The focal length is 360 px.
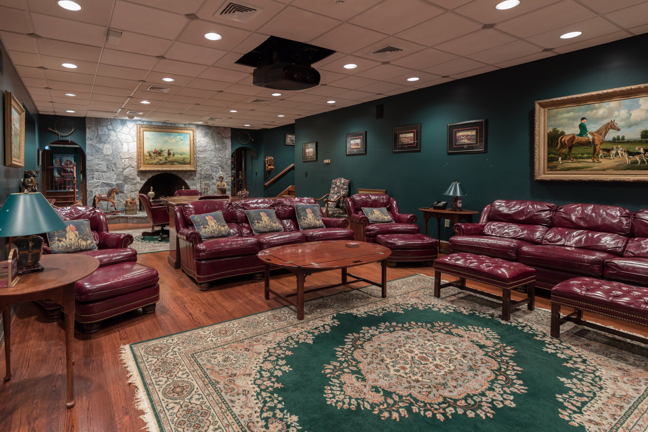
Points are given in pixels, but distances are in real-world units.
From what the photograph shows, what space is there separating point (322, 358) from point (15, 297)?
71.9 inches

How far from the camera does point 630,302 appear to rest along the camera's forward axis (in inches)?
99.7

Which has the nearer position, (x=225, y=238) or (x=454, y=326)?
(x=454, y=326)

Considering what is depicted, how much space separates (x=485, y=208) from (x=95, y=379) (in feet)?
16.3

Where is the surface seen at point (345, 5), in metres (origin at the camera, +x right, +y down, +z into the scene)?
(0.20, -1.93, 3.30)

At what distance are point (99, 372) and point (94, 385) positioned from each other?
0.16 meters

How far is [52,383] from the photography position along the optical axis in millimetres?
2293

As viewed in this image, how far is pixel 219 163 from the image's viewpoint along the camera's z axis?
1181cm

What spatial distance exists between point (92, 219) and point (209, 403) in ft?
9.91

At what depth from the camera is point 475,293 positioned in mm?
3912

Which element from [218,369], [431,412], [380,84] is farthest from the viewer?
[380,84]

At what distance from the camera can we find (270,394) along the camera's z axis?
2.16 m

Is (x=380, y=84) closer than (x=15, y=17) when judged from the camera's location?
No

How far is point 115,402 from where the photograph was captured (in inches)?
82.4

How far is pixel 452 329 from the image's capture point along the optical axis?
3.08 m

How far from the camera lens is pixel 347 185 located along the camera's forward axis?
27.5 ft

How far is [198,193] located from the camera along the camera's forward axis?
9.01 metres

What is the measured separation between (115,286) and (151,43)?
9.37ft

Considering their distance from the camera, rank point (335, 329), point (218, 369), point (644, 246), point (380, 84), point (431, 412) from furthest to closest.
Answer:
1. point (380, 84)
2. point (644, 246)
3. point (335, 329)
4. point (218, 369)
5. point (431, 412)

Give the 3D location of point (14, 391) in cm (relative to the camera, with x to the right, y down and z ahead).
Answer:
(-188, 107, 219)

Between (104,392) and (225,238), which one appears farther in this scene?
(225,238)

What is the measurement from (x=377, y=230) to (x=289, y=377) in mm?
3471

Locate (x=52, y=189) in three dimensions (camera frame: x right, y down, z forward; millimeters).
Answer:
(-9145, -905, 12156)
